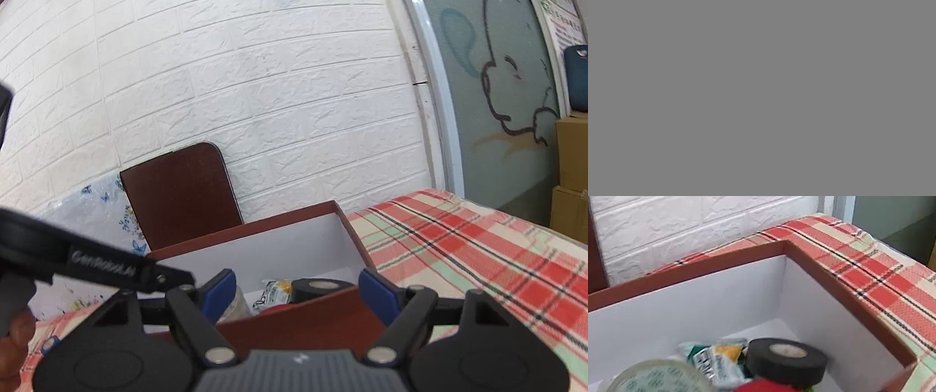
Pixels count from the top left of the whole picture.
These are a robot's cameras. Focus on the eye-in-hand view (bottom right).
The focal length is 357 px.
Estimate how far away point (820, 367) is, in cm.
29.7
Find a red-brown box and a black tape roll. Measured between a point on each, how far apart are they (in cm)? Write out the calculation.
Red-brown box: pixel (846, 302), depth: about 28.1 cm
Black tape roll: pixel (786, 362), depth: about 29.2 cm
Gap across the image: about 7.0 cm
Depth gap = 29.2 - 28.1 = 1.1 cm
Straight-line distance = sqrt(gap across the image^2 + depth gap^2) = sqrt(7.0^2 + 1.1^2) = 7.1 cm
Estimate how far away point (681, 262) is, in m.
0.494
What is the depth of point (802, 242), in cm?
52.6
